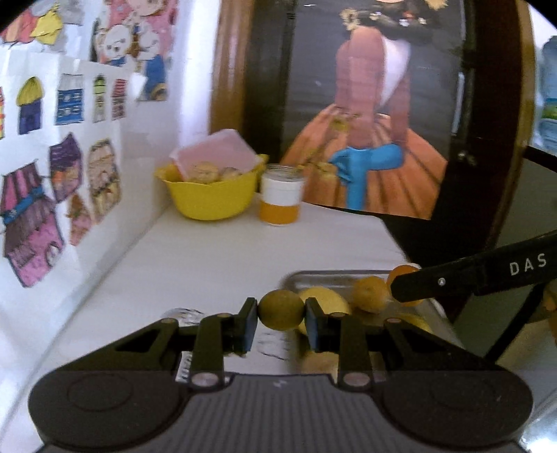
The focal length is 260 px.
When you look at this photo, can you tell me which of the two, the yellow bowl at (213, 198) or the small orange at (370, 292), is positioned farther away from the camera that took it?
The yellow bowl
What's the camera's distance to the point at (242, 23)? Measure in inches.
16in
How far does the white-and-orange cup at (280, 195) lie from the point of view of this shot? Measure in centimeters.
47cm
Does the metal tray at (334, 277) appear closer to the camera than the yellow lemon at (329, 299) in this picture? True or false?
False
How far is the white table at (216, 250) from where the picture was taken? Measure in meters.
0.40m
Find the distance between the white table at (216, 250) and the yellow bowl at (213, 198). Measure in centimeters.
9cm
